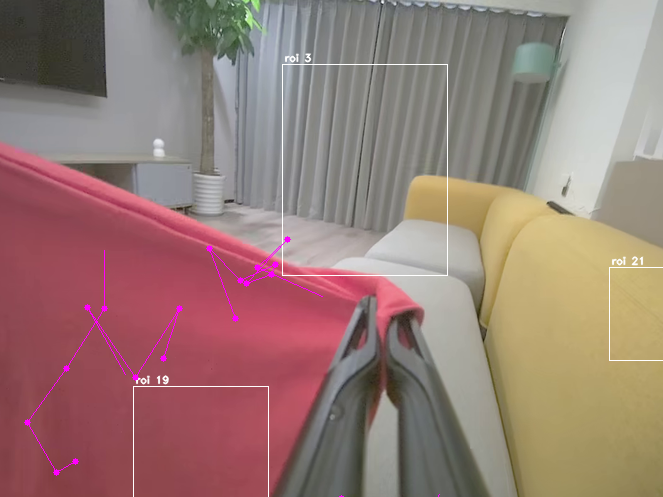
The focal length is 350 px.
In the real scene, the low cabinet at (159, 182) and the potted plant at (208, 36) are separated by 1.27 meters, point to point.
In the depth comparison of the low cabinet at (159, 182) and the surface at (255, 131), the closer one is the low cabinet at (159, 182).
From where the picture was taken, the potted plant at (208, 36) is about 3.01 meters away.
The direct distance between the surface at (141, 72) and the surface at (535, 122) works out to 3.10 meters.
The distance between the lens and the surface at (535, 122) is 2.86 meters.
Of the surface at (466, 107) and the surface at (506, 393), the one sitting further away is the surface at (466, 107).
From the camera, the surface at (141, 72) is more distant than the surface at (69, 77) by 0.53 meters.
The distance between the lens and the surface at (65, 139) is 2.38 meters.
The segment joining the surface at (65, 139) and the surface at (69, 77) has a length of 0.36 meters.
